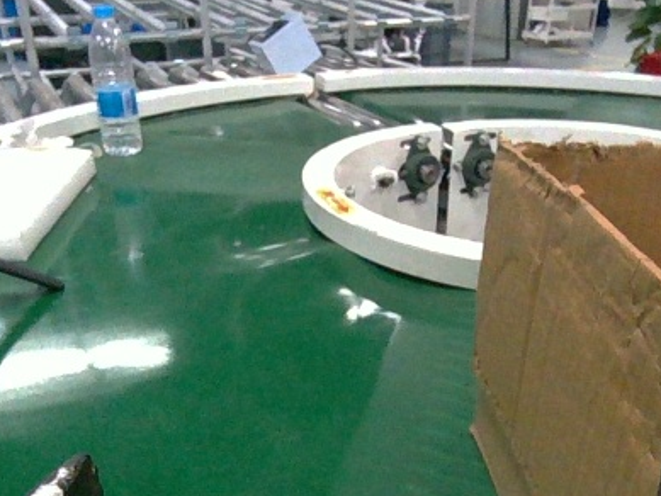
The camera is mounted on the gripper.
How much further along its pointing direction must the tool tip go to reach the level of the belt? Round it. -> 33 cm
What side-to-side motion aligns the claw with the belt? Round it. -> 10 cm left
